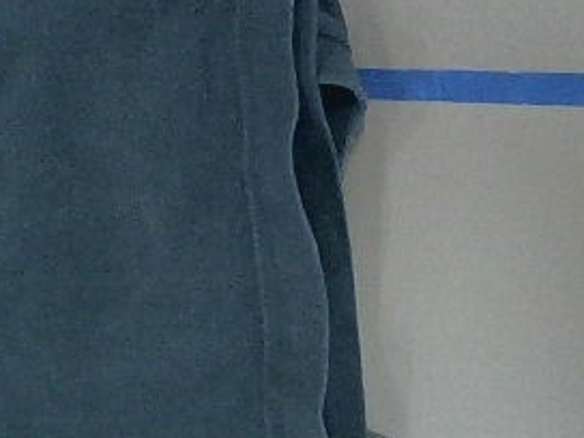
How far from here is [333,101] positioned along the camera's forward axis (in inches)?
11.72

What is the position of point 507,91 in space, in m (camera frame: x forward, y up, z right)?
(0.293, 0.038, 0.064)

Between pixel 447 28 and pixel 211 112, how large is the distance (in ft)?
0.25

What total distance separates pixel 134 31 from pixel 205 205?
0.196 ft

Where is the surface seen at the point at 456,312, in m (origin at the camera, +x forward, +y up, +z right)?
(0.313, -0.029, 0.051)

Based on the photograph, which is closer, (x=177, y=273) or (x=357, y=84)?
(x=357, y=84)

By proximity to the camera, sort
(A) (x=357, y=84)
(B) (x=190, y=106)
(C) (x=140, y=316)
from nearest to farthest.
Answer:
(A) (x=357, y=84), (B) (x=190, y=106), (C) (x=140, y=316)

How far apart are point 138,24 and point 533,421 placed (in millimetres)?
175

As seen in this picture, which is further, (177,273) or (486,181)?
(177,273)

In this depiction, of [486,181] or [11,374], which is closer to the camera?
[486,181]

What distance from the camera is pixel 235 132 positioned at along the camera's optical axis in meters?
0.31

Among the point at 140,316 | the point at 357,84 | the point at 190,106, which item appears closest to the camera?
the point at 357,84

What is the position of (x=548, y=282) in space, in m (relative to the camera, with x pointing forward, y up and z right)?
(0.304, -0.019, 0.078)

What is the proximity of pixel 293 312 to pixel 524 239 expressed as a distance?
0.248 ft

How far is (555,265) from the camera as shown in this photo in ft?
0.99

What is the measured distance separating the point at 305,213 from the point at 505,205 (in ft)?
0.20

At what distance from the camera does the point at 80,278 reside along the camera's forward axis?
0.34 meters

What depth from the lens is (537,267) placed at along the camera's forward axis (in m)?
0.30

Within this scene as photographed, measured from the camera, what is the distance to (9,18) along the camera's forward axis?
1.054 feet

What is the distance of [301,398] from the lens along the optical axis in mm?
320

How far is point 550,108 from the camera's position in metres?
0.29

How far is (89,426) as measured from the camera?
0.35 meters
